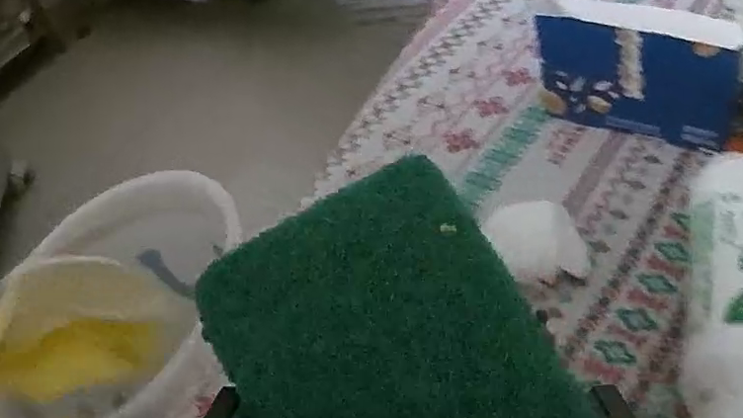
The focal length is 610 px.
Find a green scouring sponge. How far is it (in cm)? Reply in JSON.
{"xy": [408, 406], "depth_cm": 9.9}
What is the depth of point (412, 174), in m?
0.12
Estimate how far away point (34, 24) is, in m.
1.35
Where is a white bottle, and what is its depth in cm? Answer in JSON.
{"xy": [739, 318], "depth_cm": 16.4}
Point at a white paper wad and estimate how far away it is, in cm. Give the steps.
Location: (536, 239)
Edge pixels: (514, 202), (559, 279)
Span in the image = √((559 − 514)² + (279 − 202)²) = 89 px
Real span ≈ 3.4 cm
Depth = focal length × real span ÷ span in the image = 610 × 3.4 ÷ 89 = 23.3 cm
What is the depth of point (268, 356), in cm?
10.7
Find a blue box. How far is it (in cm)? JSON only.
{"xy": [635, 86], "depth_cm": 25.0}
